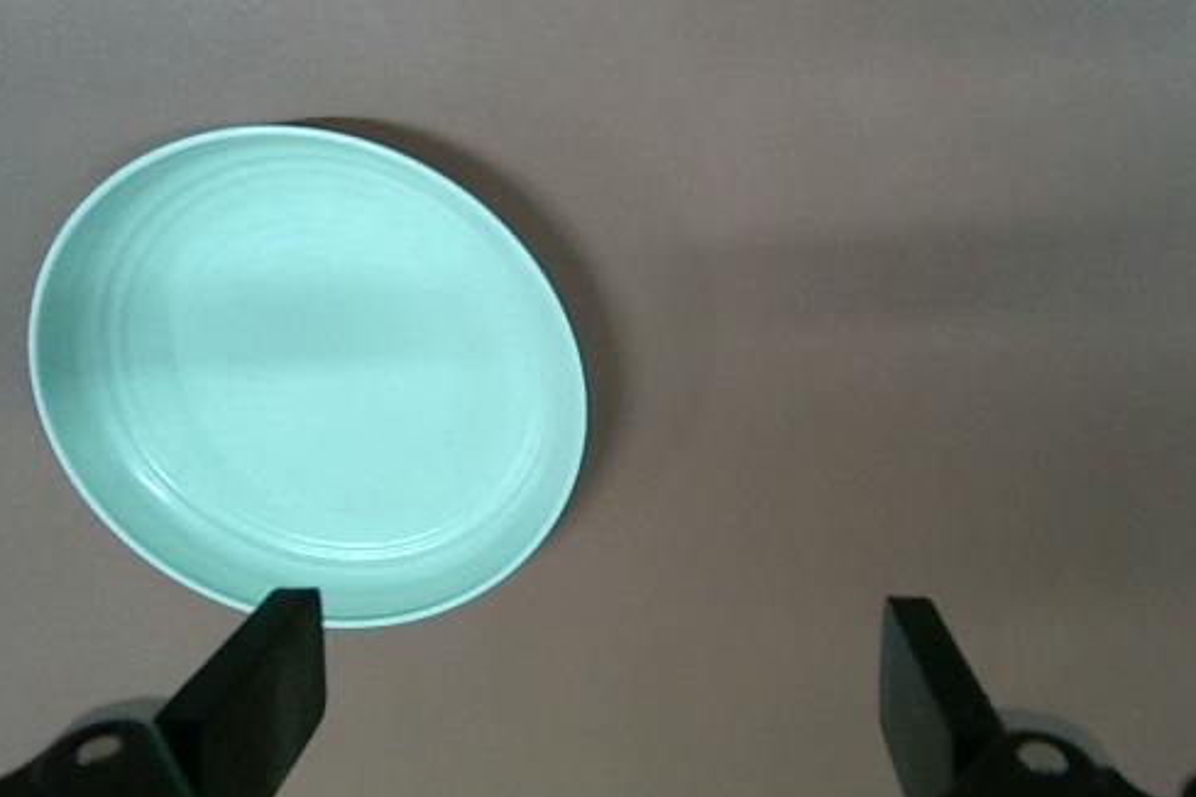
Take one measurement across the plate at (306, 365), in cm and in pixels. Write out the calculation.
Actual size ≈ 19.8 cm
Edges: (31, 321), (586, 426)
Apparent size = √((586 − 31)² + (426 − 321)²) = 565 px
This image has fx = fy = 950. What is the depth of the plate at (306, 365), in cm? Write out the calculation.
Distance = focal length × actual size ÷ apparent size = 950 × 19.8 ÷ 565 = 33.3 cm
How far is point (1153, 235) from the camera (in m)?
0.345
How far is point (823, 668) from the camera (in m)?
0.414
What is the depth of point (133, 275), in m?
0.345
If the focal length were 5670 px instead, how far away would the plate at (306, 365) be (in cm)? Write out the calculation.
Distance = focal length × actual size ÷ apparent size = 5670 × 19.8 ÷ 565 = 198.7 cm
